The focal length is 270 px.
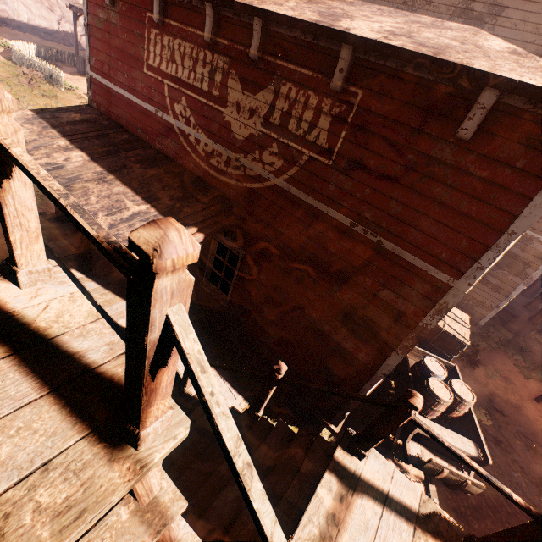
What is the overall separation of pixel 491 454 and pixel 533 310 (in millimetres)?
10791

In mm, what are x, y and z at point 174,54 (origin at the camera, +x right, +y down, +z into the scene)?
(-1923, -4292, 5375)

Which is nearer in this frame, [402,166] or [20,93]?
[402,166]

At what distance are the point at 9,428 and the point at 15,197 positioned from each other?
1170mm

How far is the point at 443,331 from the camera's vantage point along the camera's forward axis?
29.5ft

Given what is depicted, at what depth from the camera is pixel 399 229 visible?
3.91 meters

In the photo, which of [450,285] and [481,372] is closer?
[450,285]

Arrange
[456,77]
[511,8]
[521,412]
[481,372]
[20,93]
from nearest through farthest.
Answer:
[456,77] < [511,8] < [521,412] < [481,372] < [20,93]

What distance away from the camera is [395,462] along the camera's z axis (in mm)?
6719

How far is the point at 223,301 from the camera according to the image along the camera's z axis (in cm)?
672

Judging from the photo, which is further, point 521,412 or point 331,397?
point 521,412

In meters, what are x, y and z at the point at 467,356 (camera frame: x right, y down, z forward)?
(7.66, 3.33, 10.59)

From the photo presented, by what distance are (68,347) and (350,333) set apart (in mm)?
4308

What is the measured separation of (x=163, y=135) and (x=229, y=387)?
6167mm

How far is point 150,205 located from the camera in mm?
4961

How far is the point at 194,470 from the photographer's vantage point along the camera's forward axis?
337cm

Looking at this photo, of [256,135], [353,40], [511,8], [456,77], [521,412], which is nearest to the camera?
[456,77]

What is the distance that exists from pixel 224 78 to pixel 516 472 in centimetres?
1223

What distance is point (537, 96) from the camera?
2613 millimetres

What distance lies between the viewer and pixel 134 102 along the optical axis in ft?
21.4

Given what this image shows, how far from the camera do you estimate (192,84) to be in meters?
5.32

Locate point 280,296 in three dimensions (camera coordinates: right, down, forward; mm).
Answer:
(203, 537, 5637)

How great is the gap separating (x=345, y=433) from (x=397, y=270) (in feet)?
7.74
